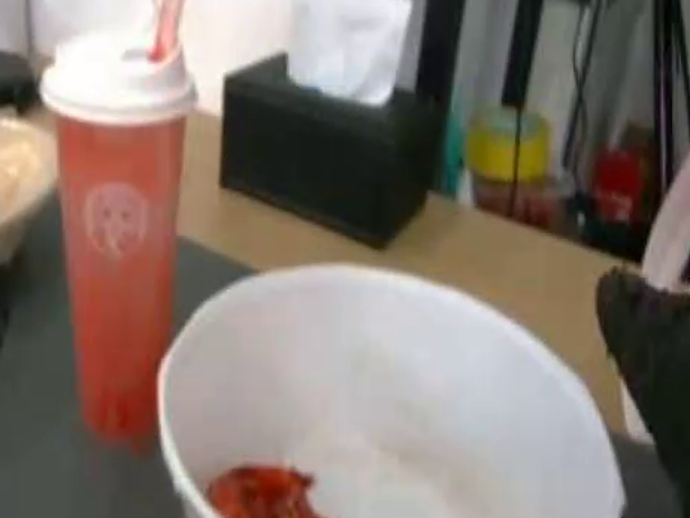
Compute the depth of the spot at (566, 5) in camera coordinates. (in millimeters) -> About 1834 mm from the camera.
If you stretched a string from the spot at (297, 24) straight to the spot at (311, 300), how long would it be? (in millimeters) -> Somewhere around 391 mm.
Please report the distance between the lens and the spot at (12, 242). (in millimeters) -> Roughly 544 mm from the viewpoint.
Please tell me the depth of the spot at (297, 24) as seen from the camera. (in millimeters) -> About 795 mm from the camera.
